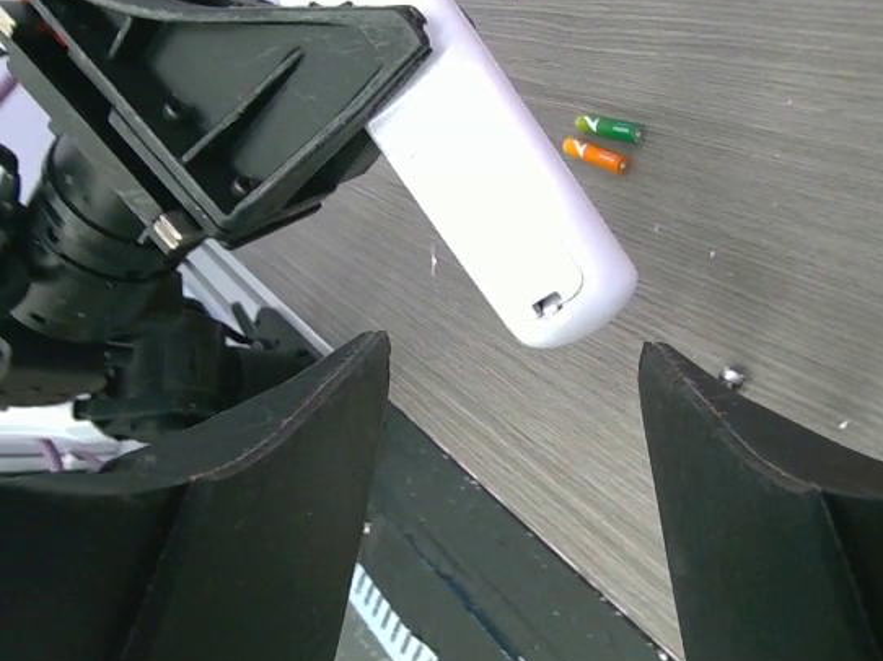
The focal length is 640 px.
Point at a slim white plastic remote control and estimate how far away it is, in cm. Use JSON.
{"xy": [458, 132], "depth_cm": 18.2}
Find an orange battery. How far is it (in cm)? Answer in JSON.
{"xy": [577, 148], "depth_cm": 35.6}
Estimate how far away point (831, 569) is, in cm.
6.0
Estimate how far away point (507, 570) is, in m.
0.346
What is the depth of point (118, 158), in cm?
18.6
